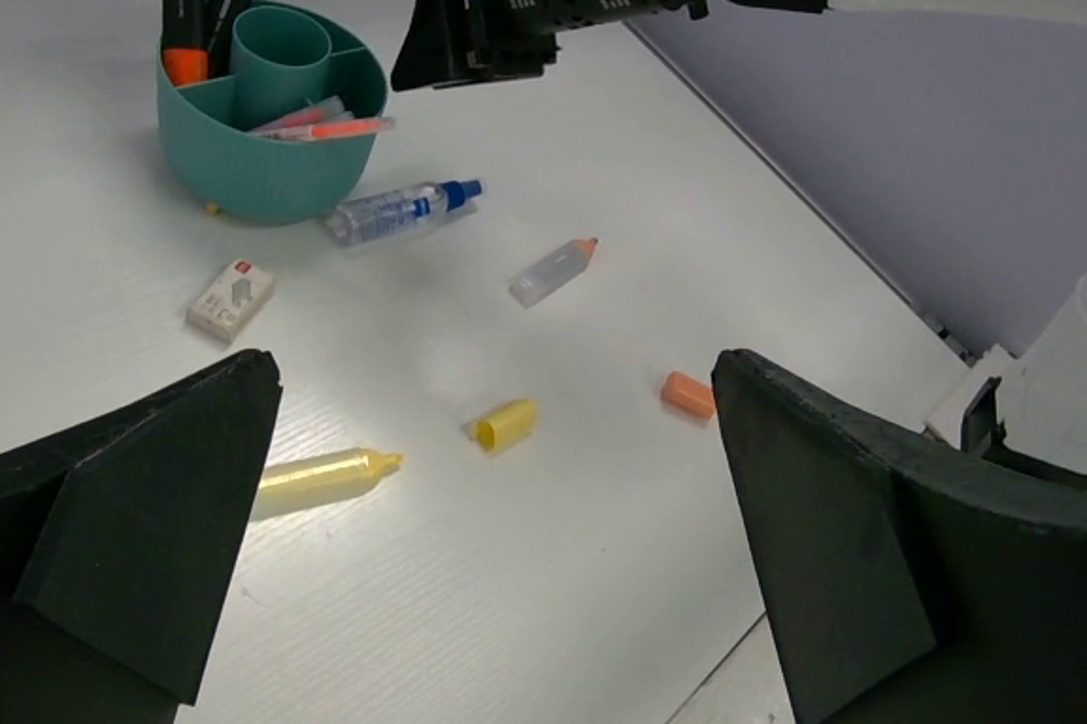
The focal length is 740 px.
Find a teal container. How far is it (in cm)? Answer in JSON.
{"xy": [267, 181], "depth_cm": 46.7}
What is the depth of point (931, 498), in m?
0.074
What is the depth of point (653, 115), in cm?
79.6
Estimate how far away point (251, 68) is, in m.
0.455
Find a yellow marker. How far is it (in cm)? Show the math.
Pixel: (348, 474)
Opposite edges: (321, 457), (331, 503)
Span in pixels = √((331 - 321)² + (503 - 457)²) = 47 px
True span ≈ 2.7 cm
Depth = focal length · true span / span in pixels = 740 · 2.7 / 47 = 42.5 cm
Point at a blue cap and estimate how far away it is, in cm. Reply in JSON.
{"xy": [461, 191], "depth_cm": 58.6}
